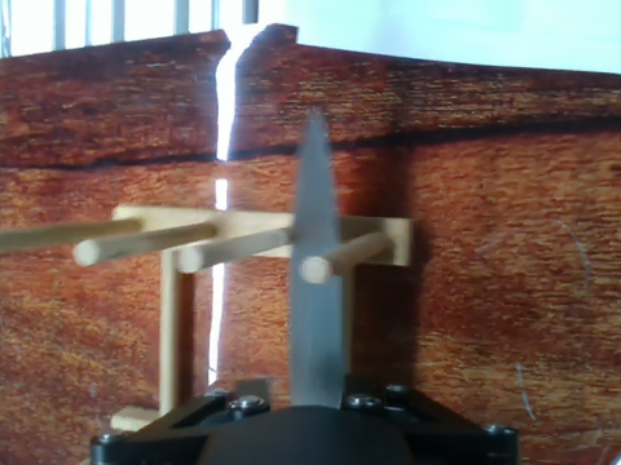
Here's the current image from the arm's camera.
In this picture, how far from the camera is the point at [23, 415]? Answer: Depth: 35.9 cm.
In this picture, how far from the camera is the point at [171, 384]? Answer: Depth: 31.7 cm.
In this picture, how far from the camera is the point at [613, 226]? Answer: Depth: 24.6 cm.
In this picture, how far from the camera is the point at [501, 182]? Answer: Depth: 26.0 cm.
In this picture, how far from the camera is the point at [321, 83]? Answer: Depth: 28.5 cm.
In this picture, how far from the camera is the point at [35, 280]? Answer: Depth: 35.0 cm.
